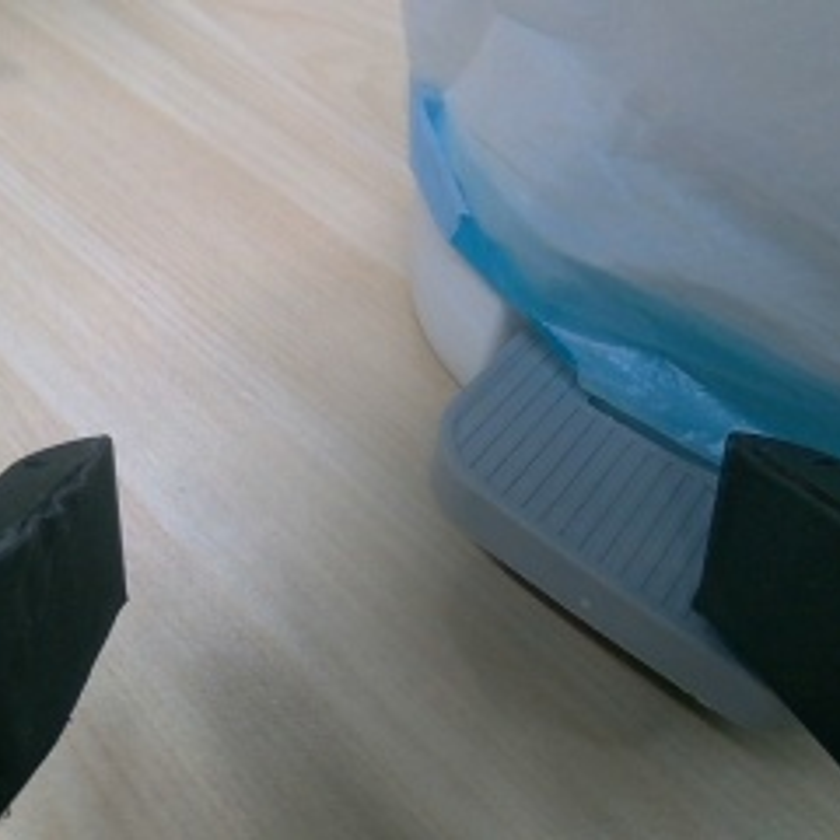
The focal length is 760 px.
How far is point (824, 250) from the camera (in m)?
0.076
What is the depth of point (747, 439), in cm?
9.0
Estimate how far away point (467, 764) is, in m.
0.119
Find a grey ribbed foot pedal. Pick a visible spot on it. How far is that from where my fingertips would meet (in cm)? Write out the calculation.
Where the fingertips would meet: at (401, 478), depth ≈ 11.2 cm
Grey ribbed foot pedal: at (568, 491), depth ≈ 9.8 cm
Ahead = object depth − fingertip depth = 9.8 − 11.2 = -1.4 cm
Right of the fingertips ≈ 2.0 cm
Down from the fingertips ≈ 0.1 cm
Straight-line distance = √(ahead² + right² + down²) = √((-1.4)² + 2.0² + 0.1²) = 2.4 cm
